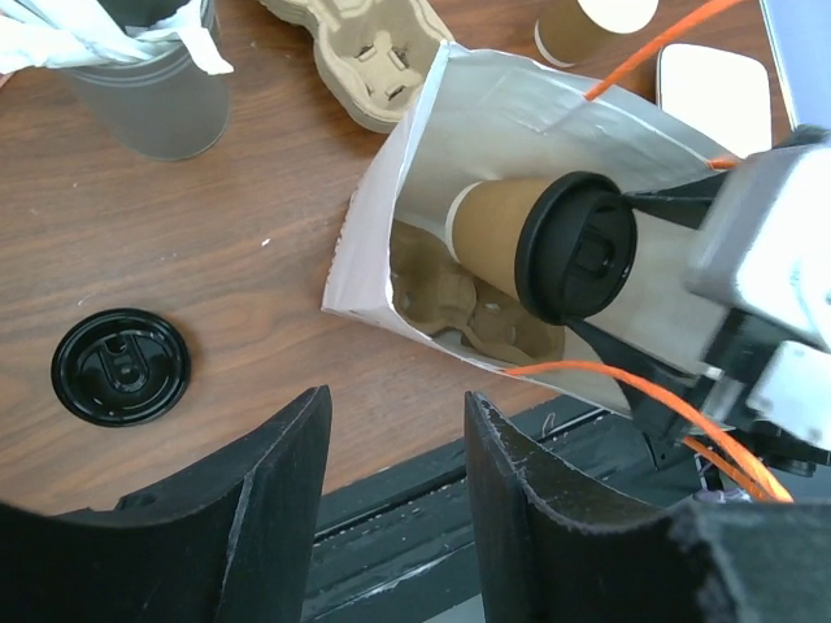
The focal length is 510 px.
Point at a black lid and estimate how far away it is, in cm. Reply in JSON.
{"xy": [122, 362], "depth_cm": 38.6}
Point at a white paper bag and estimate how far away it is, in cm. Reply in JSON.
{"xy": [497, 116], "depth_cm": 27.1}
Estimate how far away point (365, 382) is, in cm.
46.1
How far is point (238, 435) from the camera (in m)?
0.429
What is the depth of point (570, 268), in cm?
26.1
